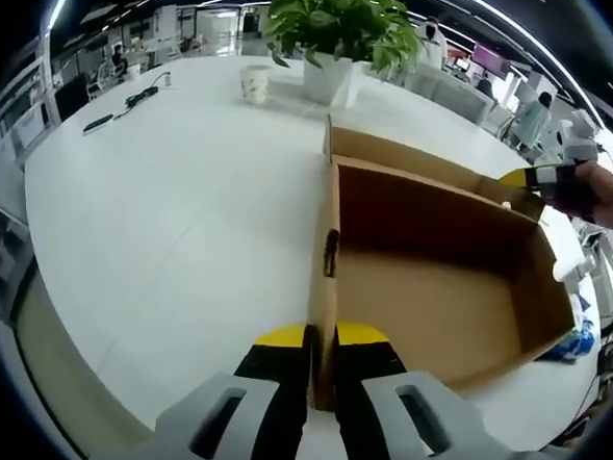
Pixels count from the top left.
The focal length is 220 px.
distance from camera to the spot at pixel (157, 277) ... 17.1 centimeters.
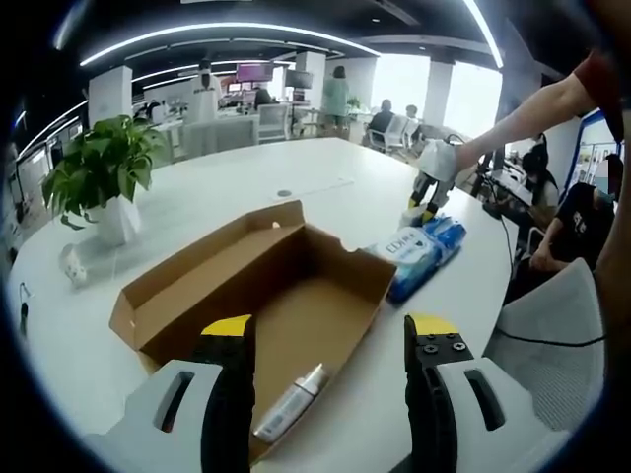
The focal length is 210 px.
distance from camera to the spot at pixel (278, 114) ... 261.6 centimeters.
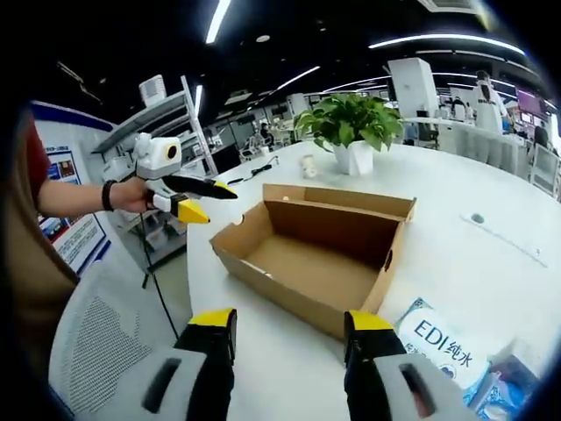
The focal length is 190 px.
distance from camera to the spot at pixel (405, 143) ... 310.9 centimeters.
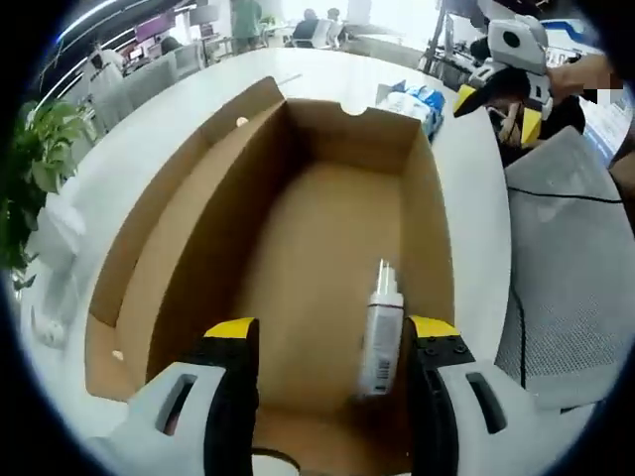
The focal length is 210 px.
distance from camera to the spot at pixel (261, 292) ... 17.4 centimeters.
